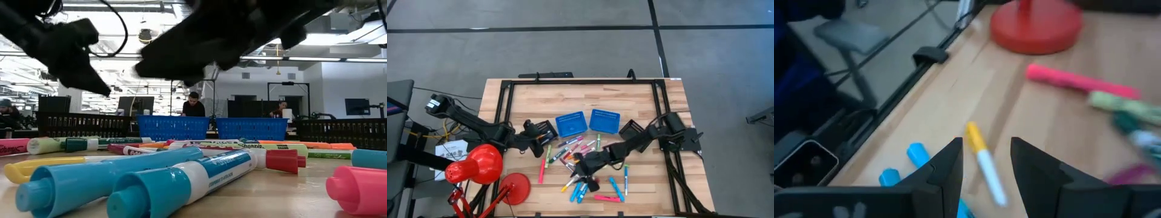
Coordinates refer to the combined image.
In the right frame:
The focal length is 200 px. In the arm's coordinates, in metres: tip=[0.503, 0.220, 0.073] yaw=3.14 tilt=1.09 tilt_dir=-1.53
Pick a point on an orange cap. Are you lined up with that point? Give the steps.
Orange cap: at (974, 136)
Going straight down, the gripper lands at: (988, 195)
Gap right in the picture ≈ -0.011 m
Gap up in the picture ≈ 0.055 m
Picture right, in the arm's axes = (cos(yaw), sin(yaw)) = (cos(3.14), sin(3.14)) = (-1.000, 0.002)
Picture up, in the arm's axes = (-sin(yaw), cos(yaw)) = (-0.002, -1.000)
Move = gap right * picture right + gap up * picture up = -0.011 * (-1.000, 0.002) + 0.055 * (-0.002, -1.000) = (0.011, -0.055) m
Goal = tip + move = (0.503, 0.220) + (0.011, -0.055) = (0.514, 0.165) m
Distance to move = sqrt(0.011^2 + (-0.055)^2) = 0.056 m
Lined up (within 0.02 m)? 0.056 >= 0.02, so no
